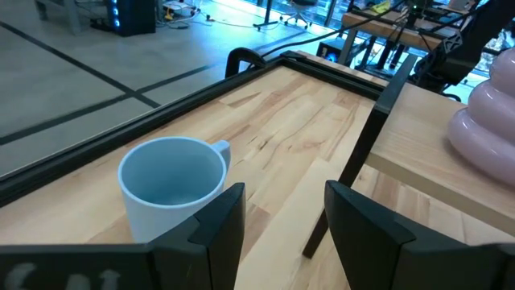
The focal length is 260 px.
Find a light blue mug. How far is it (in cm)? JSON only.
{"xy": [174, 189], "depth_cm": 28.1}
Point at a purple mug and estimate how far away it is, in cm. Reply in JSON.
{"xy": [491, 121], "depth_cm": 17.6}
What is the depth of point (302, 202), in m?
0.338
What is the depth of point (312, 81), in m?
0.675
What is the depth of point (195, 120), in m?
0.439
